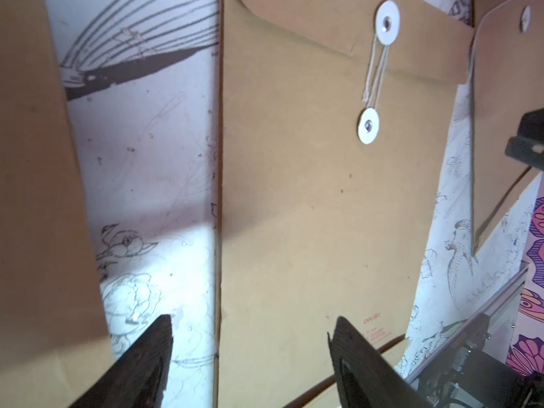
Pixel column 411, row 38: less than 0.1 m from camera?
no
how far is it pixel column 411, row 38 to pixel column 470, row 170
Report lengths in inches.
7.6 in
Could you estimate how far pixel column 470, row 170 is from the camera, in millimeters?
298 mm
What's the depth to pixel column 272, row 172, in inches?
5.5 in
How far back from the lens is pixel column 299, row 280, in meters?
0.173 m
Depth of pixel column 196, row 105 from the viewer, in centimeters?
10.9 cm
